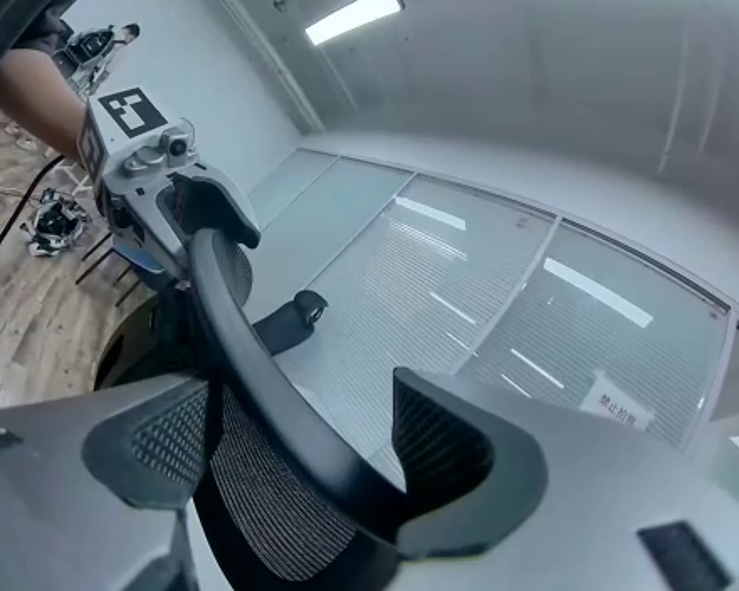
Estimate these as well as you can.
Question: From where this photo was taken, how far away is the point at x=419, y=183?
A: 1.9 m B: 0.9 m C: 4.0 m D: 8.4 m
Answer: A

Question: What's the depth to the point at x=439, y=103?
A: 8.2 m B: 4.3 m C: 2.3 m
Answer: C

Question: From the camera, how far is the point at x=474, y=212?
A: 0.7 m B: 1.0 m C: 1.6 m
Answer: C

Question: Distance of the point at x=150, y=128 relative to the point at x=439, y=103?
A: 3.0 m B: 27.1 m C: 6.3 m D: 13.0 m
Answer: A

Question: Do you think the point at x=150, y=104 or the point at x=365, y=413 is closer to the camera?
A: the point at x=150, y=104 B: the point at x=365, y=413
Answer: A

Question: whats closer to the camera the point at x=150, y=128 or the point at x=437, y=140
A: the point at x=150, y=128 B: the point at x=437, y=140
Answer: A

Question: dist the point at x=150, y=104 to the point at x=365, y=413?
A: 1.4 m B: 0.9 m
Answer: A

